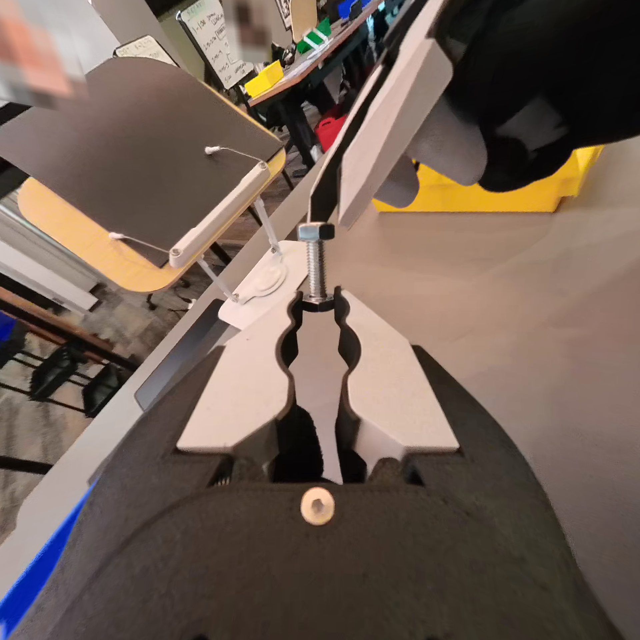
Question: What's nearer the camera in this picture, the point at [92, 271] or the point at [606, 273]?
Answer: the point at [606, 273]

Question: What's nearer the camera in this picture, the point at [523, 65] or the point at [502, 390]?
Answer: the point at [523, 65]

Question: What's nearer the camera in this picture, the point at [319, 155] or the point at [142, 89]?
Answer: the point at [142, 89]

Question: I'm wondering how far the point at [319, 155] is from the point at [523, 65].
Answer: 120.0 inches

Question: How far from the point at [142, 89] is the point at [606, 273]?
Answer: 26.7 inches

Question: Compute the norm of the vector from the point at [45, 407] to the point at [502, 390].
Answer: 132.7 inches

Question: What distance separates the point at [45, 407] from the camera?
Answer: 91.9 inches

